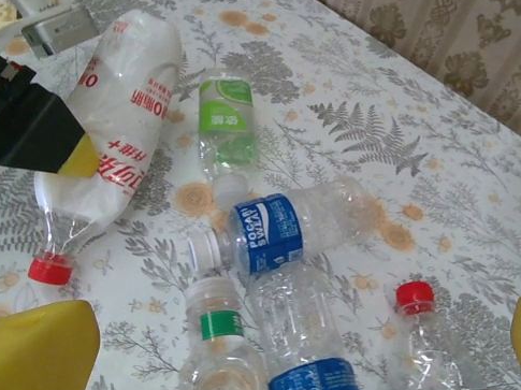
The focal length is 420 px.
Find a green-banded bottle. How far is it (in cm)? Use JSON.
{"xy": [212, 331], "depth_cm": 29.7}
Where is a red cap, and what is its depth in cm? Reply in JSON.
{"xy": [51, 270], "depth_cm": 31.7}
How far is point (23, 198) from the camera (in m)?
0.389
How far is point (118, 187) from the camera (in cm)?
34.7
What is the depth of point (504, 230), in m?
0.460
